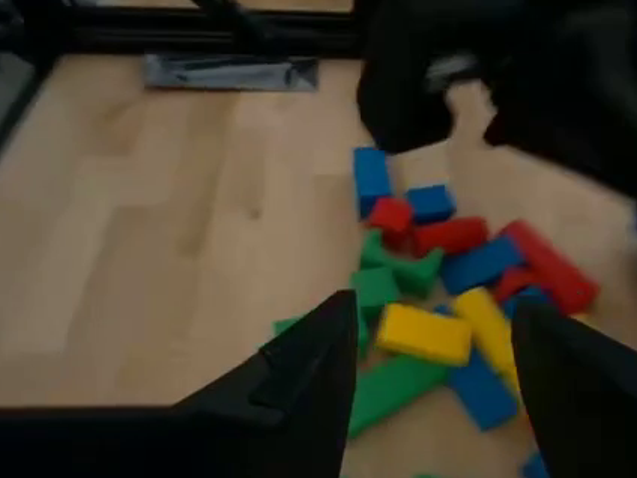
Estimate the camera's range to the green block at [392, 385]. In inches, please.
12.9 in.
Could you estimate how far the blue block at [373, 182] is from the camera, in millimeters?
417 mm.
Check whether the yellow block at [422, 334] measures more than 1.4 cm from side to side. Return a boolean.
True
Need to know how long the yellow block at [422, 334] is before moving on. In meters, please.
0.062 m.
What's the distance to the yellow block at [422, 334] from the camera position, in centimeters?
33.0 cm.
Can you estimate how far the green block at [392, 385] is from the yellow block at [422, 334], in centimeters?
3.9 cm.
